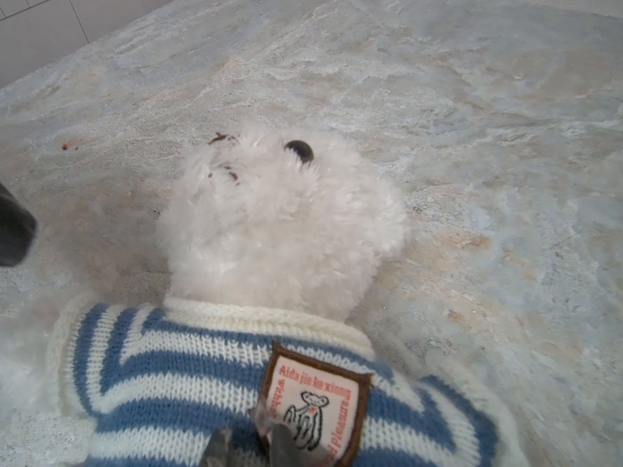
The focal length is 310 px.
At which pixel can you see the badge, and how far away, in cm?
[316,409], 9.5 cm

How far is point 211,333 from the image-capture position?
10.7cm

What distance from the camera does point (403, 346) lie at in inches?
7.86

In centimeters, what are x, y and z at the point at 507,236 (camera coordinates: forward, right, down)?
(25.7, 13.2, 0.5)

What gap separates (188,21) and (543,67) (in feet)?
1.475

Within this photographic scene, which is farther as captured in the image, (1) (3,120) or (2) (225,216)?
(1) (3,120)

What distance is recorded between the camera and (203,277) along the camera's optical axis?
120 millimetres

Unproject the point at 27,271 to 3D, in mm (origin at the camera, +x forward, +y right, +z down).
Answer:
(206, -224, 27)

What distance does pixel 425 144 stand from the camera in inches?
12.41

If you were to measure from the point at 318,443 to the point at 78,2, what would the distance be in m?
0.662

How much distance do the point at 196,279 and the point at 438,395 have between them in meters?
0.095

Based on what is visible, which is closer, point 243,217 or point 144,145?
point 243,217

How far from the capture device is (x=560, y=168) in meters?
0.302

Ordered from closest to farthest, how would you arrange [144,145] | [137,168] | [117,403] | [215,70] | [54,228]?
1. [117,403]
2. [54,228]
3. [137,168]
4. [144,145]
5. [215,70]

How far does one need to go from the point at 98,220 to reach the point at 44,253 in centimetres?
4.9

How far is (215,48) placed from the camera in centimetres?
42.7

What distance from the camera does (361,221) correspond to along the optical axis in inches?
6.05

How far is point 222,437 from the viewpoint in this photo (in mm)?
75
